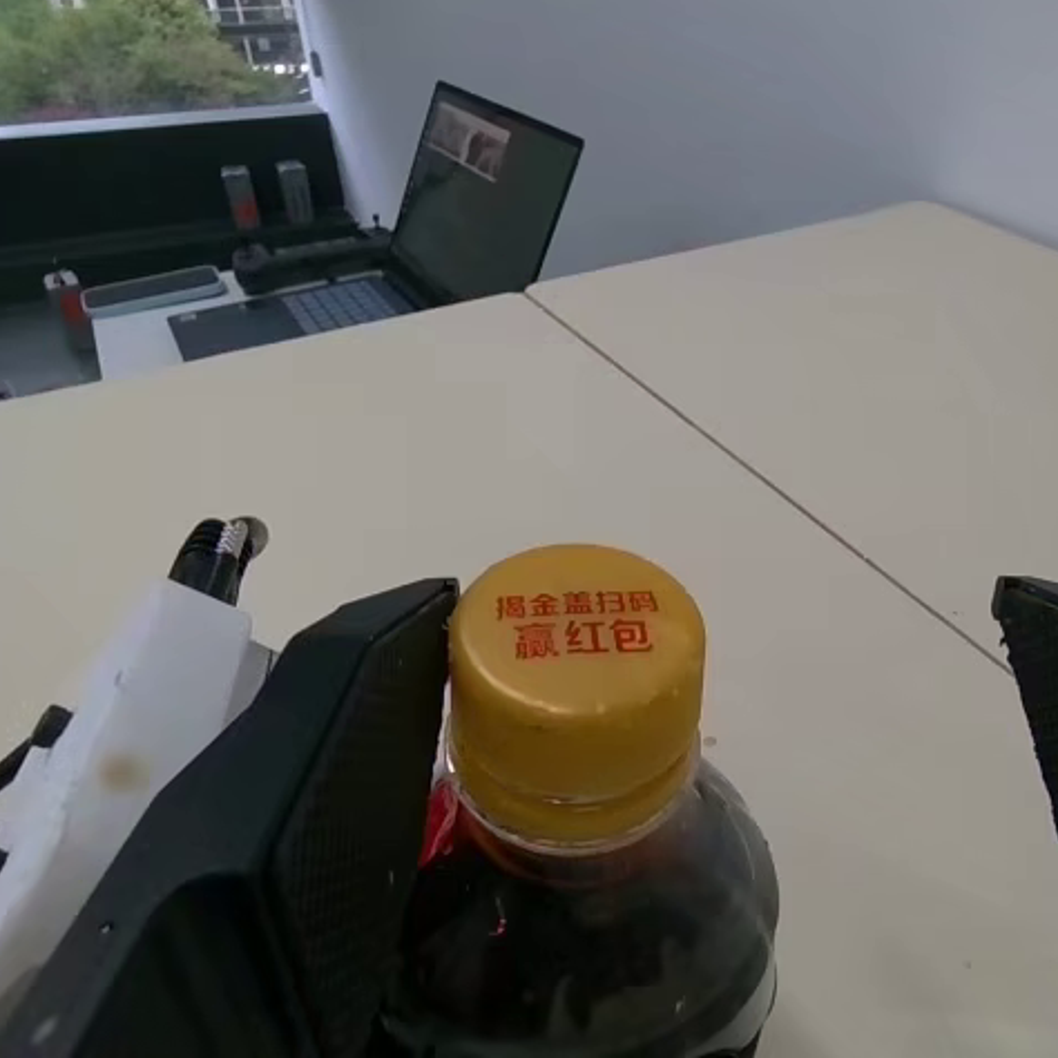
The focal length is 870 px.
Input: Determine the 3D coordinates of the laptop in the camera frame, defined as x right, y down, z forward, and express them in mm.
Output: -154, -363, 857
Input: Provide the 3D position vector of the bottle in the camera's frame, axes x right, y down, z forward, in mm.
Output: -7, 46, 104
